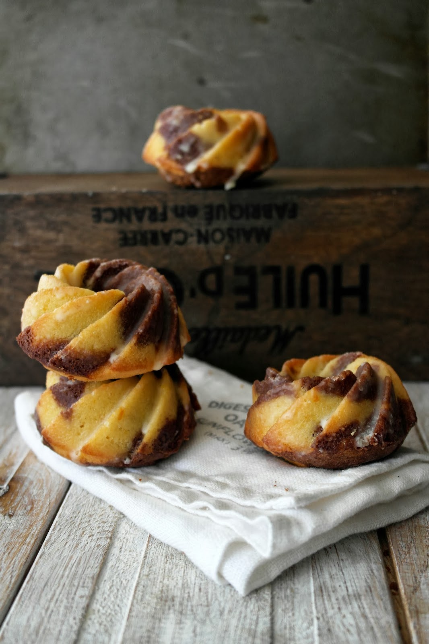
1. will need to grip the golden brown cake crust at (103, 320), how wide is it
about 3.1 in
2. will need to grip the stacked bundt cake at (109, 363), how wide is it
about 2.9 in
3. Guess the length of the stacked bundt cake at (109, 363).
about 4.1 in
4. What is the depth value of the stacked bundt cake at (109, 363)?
about 20.2 in
